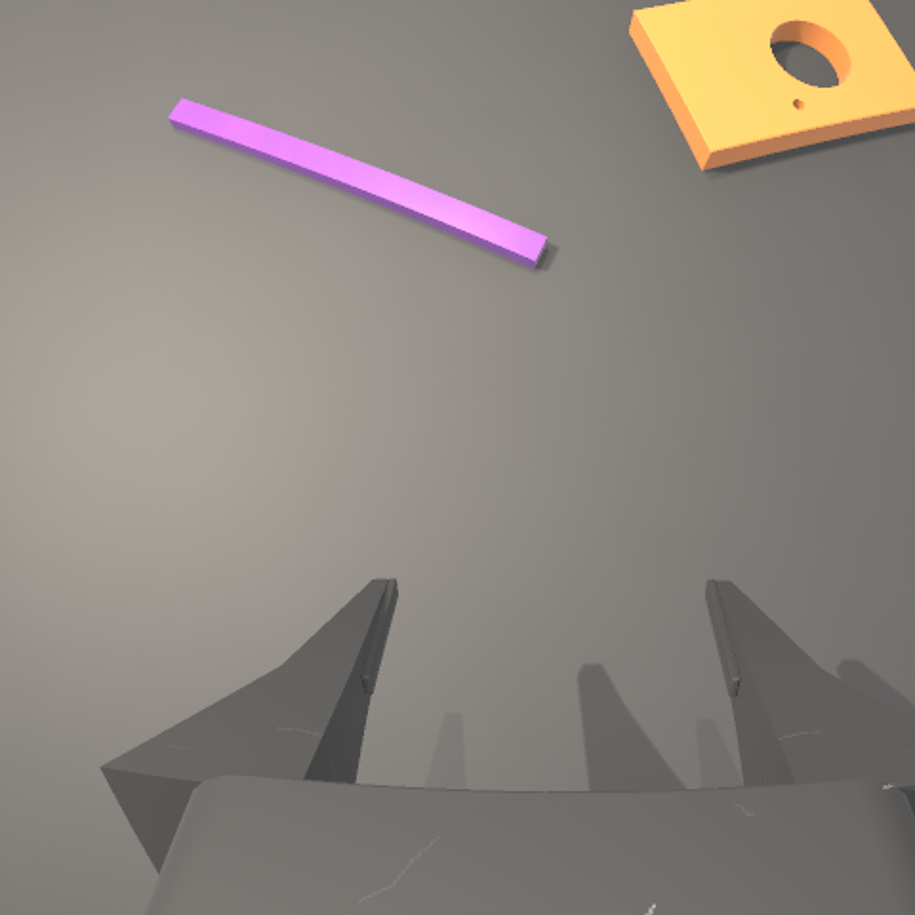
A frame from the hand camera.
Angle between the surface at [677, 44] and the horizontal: 0 degrees
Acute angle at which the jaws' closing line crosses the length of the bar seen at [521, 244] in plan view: 24 degrees
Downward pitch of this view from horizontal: 80 degrees
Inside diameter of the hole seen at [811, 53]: 3.2 centimetres
